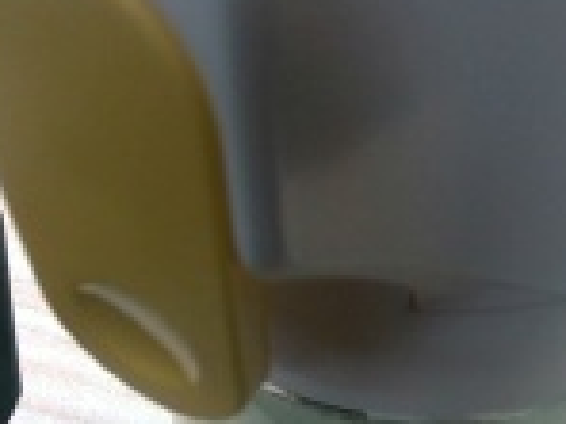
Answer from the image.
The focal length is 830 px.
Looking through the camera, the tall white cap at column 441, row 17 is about 4 cm away.
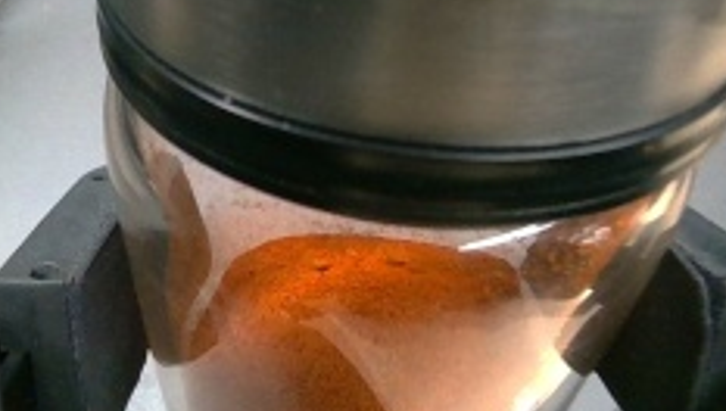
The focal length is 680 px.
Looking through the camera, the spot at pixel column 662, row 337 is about 8 cm away.
